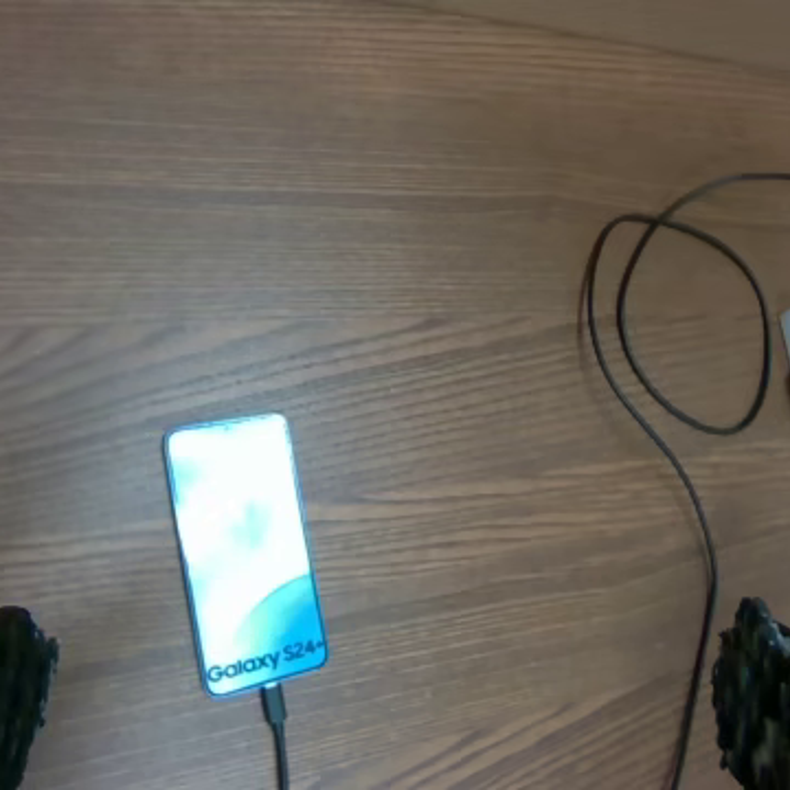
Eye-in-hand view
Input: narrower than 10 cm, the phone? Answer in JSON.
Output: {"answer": true}
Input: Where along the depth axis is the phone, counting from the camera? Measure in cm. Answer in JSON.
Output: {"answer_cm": 43.1}
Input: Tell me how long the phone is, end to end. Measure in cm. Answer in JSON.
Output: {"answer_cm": 15.7}
